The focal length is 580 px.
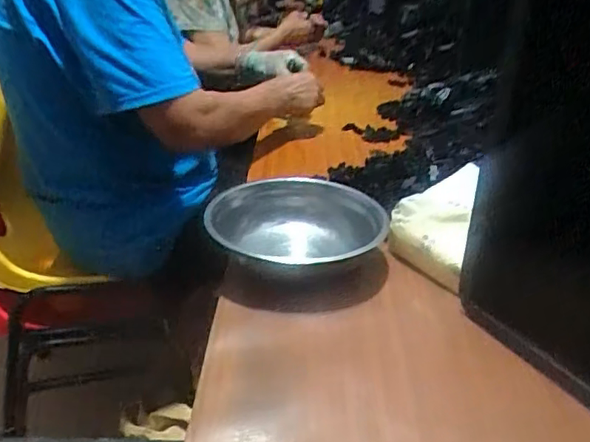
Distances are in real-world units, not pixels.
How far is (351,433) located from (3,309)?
0.756m

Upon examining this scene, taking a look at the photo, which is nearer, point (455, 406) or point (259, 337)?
point (455, 406)

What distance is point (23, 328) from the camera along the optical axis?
99.4cm

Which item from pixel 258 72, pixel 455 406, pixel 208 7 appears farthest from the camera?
pixel 208 7

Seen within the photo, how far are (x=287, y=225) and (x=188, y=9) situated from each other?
39.45 inches

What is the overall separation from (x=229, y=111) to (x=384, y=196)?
0.284 meters

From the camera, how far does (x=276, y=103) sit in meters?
1.044

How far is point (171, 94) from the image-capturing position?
85.7 cm

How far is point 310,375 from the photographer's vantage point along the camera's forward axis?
1.647ft

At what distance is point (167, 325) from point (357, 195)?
1.678 ft

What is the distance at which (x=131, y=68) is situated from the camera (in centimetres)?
78.8

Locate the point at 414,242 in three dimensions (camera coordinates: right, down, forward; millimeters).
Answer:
(137, 25, 665)

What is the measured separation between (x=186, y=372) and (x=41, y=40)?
0.628 m

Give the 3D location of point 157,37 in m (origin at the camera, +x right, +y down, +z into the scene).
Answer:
(-0.195, -0.261, 0.823)

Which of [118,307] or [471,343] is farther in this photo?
[118,307]

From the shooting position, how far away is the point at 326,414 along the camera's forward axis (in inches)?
18.13

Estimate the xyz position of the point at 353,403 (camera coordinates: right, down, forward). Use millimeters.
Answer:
(47, 149, 473)

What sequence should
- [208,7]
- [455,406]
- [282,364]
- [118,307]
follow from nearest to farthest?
[455,406] < [282,364] < [118,307] < [208,7]

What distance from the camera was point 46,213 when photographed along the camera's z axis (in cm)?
98.3

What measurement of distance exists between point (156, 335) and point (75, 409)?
0.213m

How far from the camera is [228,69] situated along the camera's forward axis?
3.979 ft

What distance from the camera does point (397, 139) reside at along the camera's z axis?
116.9 cm

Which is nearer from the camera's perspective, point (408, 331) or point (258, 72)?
point (408, 331)
